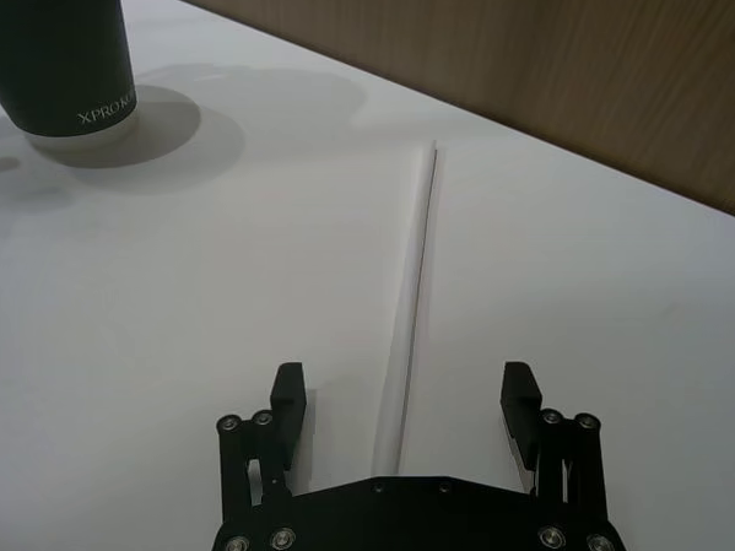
**What's the depth to the spot at pixel (727, 28)?**
234mm.

**Between the spot at pixel (258, 161) and the spot at pixel (609, 60), what's the distance?**
210mm.

**Estimate the distance from the camera to the spot at pixel (485, 246).**
254mm.

**Tell me which of the spot at pixel (426, 452) and the spot at pixel (609, 60) sits nearer to the lens.**
The spot at pixel (426, 452).

**What distance separates the spot at pixel (350, 195) from the spot at pixel (727, 28)?**
206mm.

**How far away does the spot at pixel (350, 195) sit from the point where this was shot?**
273mm.

**Which is the more faraway one, the spot at pixel (150, 264) or the spot at pixel (258, 161)?**
The spot at pixel (258, 161).

**Measure how far the spot at pixel (485, 246) and the spot at pixel (150, 264) are from each other.**
167mm.

